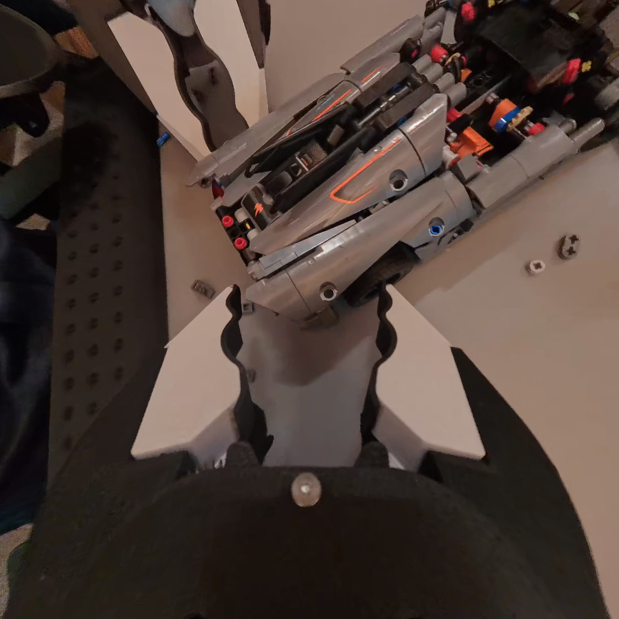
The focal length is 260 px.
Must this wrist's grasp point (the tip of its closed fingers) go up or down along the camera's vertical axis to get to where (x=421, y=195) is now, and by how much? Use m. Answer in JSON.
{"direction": "up", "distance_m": 0.039}

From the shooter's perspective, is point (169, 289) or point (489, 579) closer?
point (489, 579)

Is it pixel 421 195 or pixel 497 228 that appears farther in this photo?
pixel 497 228

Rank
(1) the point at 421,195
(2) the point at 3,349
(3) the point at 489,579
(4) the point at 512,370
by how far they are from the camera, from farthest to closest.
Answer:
1. (2) the point at 3,349
2. (4) the point at 512,370
3. (1) the point at 421,195
4. (3) the point at 489,579

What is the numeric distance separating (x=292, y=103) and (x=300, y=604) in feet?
0.599

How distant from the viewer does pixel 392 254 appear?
0.140m

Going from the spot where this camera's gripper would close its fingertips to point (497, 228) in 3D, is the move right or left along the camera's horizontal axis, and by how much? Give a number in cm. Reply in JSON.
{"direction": "right", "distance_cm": 11.9}

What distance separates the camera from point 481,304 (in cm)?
15.9

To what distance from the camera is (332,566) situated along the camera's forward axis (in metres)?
0.041

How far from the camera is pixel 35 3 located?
9.21 inches

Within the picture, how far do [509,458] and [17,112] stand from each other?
355mm

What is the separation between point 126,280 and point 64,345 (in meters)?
0.073

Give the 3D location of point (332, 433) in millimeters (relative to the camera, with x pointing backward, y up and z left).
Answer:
(-167, -80, -15)

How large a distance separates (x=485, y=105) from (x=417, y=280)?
9.7 cm

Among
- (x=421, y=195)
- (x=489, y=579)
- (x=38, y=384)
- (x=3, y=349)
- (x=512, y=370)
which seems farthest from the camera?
(x=38, y=384)

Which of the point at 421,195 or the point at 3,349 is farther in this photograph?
the point at 3,349

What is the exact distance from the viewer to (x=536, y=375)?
0.146 metres

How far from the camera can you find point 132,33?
141 millimetres

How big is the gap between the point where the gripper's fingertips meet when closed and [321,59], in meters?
0.210

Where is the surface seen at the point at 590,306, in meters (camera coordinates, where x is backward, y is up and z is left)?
(-0.146, 0.002, -0.157)

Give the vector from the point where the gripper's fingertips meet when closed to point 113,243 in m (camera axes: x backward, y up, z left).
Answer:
(-0.061, 0.039, 0.161)

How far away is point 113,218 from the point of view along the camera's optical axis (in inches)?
8.58

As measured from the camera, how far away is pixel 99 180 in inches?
9.07

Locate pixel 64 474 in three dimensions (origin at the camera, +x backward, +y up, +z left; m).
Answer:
(-0.055, -0.035, 0.052)

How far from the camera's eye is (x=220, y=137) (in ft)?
0.763

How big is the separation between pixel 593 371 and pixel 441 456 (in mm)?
147

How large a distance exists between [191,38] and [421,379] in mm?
250
